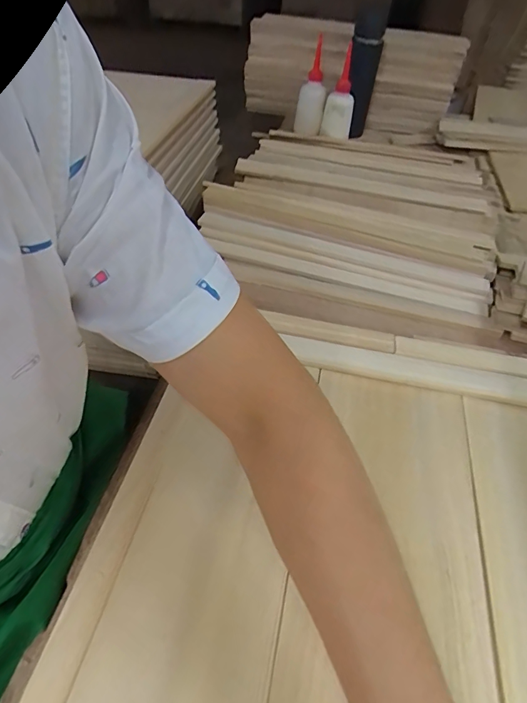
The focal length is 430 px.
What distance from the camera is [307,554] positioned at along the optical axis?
8.96 inches

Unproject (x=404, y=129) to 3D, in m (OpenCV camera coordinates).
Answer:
(0.322, -0.509, 0.977)

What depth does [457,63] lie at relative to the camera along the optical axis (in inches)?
36.09

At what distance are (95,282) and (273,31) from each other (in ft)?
3.310

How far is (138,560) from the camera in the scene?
33.1 centimetres

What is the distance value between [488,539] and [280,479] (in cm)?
24.1

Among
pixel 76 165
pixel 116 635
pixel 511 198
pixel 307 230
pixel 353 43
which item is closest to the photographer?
pixel 76 165

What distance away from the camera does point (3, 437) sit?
0.790ft

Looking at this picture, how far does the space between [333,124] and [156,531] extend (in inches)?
33.68

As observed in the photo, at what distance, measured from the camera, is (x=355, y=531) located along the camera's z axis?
226 mm

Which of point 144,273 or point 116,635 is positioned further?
point 116,635

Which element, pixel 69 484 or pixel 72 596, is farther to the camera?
pixel 69 484

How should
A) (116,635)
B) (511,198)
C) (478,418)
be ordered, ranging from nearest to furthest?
(116,635), (478,418), (511,198)

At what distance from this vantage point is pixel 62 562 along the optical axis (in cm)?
35.9

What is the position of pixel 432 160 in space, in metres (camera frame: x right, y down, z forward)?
(0.349, -0.393, 0.879)

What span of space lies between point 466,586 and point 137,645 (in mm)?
252

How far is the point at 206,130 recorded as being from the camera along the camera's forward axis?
874 millimetres

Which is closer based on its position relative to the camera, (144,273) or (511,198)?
(144,273)

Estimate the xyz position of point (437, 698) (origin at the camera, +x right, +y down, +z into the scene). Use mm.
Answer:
(82, 164, 201)

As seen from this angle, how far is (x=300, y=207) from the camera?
693 mm

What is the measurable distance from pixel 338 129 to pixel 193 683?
93.4 cm

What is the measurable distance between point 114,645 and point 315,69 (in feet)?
3.393

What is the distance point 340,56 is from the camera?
86.5 cm
